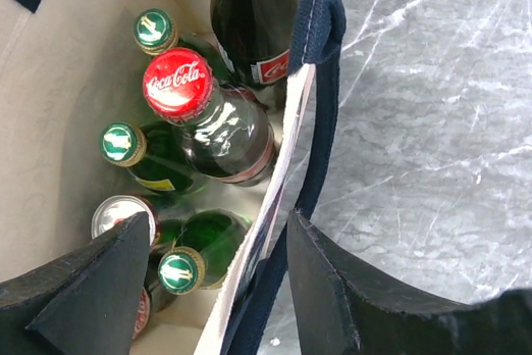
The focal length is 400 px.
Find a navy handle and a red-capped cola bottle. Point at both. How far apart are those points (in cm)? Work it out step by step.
Navy handle: at (320, 24), depth ≈ 16.3 cm
Red-capped cola bottle: at (225, 134), depth ≈ 21.5 cm
Offset in the image plane ≈ 5.6 cm
Depth offset = 21.5 − 16.3 = 5.2 cm
Distance = √(offset in the image plane² + depth offset²) = √(5.6² + 5.2²) = 7.6 cm
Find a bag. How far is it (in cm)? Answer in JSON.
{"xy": [19, 178], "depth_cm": 25.1}
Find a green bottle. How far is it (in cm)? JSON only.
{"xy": [196, 264], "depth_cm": 24.5}
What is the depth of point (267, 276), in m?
0.280
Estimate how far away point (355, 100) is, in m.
0.419
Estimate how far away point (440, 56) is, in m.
0.410
